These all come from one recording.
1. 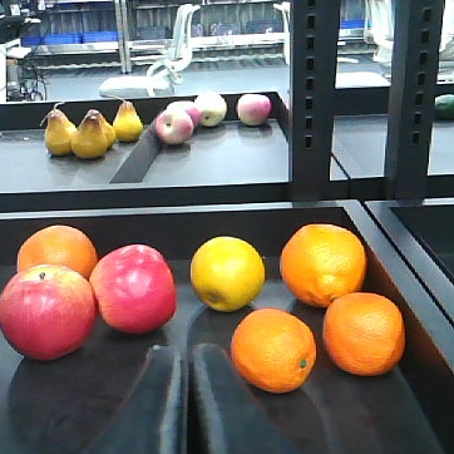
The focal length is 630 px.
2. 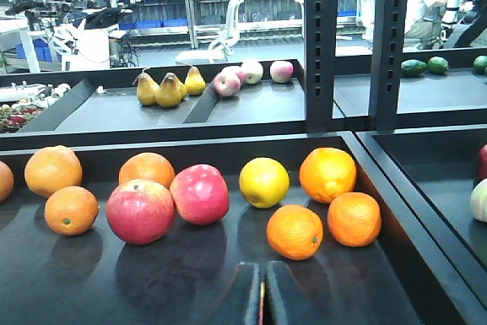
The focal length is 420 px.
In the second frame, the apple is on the left.
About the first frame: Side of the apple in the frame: left.
